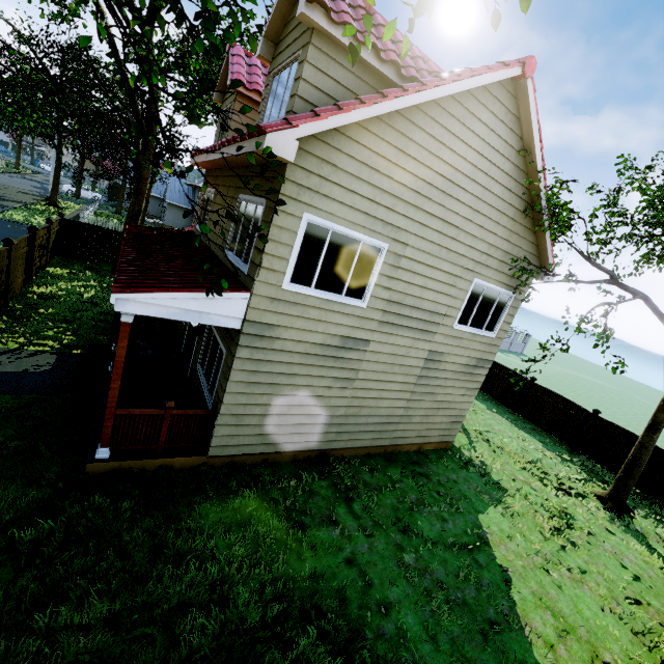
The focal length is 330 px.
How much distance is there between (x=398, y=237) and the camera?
6895mm

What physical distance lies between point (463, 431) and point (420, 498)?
5.53 meters

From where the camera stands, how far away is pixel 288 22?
6242mm

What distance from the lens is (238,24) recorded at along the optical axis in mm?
3523

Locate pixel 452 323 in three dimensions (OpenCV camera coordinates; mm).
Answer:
(3191, -233, 8766)

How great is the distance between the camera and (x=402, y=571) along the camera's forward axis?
607 centimetres

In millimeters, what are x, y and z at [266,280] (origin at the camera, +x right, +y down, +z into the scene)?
(-1172, -914, 5906)

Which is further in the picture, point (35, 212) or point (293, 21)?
point (35, 212)

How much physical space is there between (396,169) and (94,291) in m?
13.4

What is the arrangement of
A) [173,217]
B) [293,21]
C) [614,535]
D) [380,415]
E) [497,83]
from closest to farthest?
[293,21]
[497,83]
[380,415]
[614,535]
[173,217]

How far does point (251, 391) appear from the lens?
6.65m

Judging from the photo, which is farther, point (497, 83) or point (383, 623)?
point (497, 83)

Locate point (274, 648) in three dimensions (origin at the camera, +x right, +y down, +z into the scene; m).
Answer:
(-0.75, 4.14, 4.33)

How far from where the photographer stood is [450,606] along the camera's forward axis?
572 centimetres

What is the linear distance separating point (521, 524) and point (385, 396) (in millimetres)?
4672

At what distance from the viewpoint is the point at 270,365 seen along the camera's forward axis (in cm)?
663

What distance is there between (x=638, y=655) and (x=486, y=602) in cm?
259

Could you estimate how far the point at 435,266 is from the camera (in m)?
7.68

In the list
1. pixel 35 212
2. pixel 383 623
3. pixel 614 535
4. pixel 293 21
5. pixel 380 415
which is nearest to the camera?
pixel 383 623

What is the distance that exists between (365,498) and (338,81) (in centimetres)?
829

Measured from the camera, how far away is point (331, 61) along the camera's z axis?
216 inches

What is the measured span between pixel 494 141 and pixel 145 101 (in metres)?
6.76
